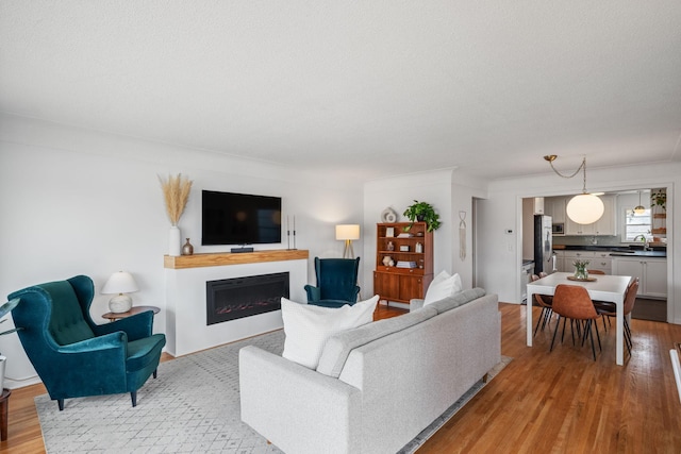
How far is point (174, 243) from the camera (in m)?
3.957
